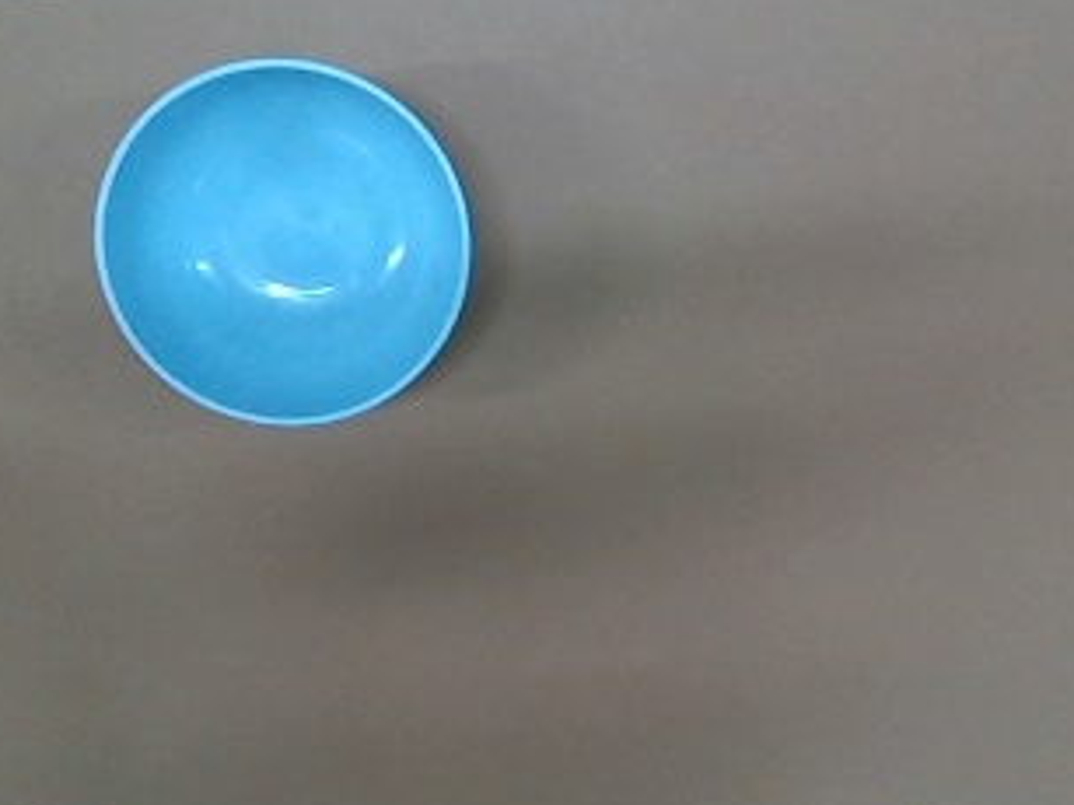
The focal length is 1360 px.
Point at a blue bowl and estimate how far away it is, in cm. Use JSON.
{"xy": [285, 253], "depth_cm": 52.2}
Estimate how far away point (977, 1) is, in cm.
53.6
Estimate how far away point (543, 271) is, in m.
0.549
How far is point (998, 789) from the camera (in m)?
0.620
